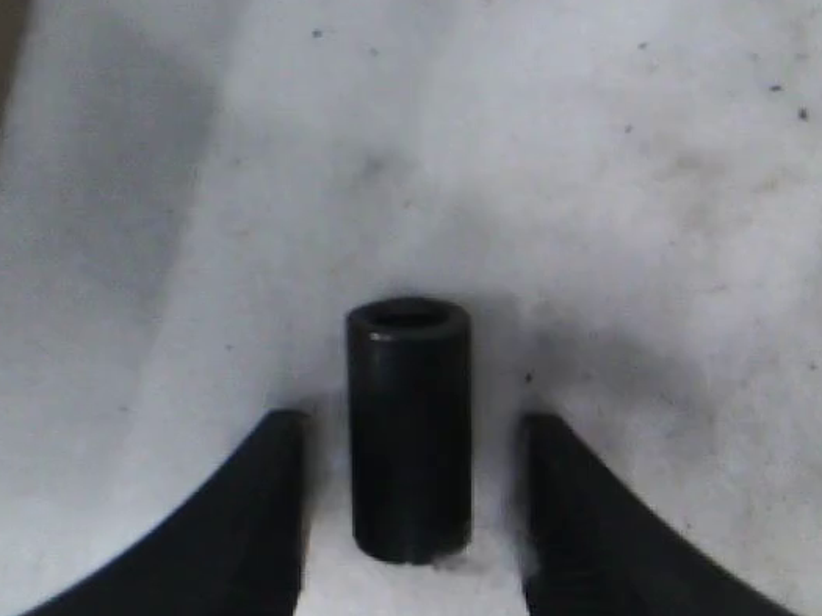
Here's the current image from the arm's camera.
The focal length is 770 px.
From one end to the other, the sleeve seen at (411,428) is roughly 3.8 cm.
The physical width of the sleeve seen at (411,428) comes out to 1.8 cm.
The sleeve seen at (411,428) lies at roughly 10.7 cm from the camera.
